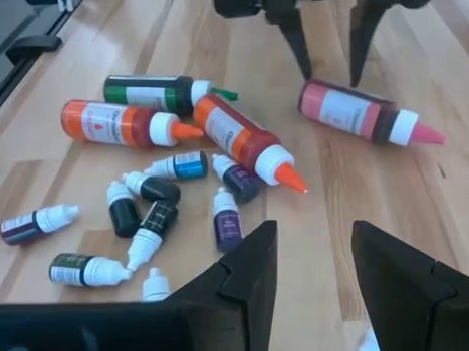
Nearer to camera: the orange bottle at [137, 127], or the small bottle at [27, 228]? the small bottle
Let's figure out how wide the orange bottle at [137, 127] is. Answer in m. approximately 0.03 meters
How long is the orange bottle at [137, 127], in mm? approximately 119 millimeters
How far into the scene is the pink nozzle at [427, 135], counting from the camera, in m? approximately 0.25 meters
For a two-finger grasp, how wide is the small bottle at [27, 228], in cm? approximately 2 centimeters
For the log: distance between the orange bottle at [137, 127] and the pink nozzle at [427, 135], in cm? approximately 23 centimeters
